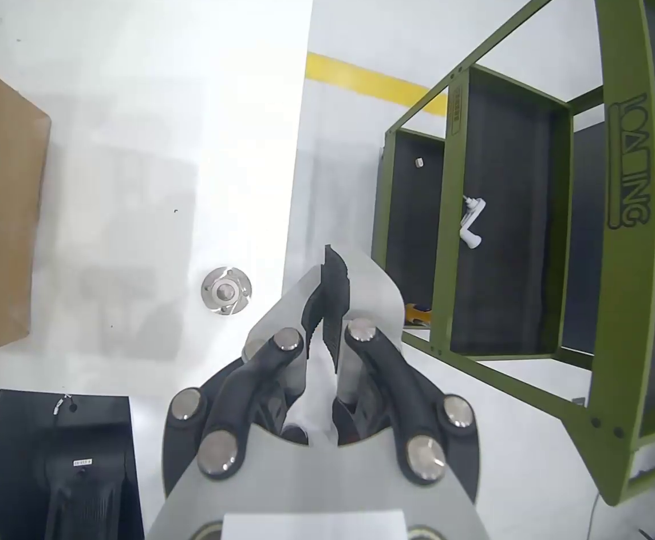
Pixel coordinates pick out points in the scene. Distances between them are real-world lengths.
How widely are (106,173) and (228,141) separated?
135 mm

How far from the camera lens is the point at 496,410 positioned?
121.7cm

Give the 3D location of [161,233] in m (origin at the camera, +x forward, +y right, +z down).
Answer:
(0.304, -0.187, -0.040)

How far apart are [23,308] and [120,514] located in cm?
62.2

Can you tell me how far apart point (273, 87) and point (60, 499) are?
93.1 cm

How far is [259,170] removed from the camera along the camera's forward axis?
12.85 inches

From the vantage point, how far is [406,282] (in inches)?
36.85

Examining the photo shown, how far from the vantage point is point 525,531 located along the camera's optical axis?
129.3 cm

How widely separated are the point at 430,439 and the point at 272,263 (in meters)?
0.29

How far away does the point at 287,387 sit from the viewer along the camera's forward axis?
0.284ft

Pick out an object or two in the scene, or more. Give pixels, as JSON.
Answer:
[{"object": "green rack", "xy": [618, 259]}]

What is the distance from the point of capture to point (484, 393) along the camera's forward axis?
1197 mm

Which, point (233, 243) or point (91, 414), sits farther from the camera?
point (91, 414)

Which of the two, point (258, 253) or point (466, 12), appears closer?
point (258, 253)

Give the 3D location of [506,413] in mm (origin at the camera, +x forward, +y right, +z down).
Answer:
(1234, 831, 673)

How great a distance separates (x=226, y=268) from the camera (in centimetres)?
32.1

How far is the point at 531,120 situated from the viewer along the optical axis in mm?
680

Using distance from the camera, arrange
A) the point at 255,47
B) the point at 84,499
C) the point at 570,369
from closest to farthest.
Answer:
the point at 255,47 → the point at 84,499 → the point at 570,369
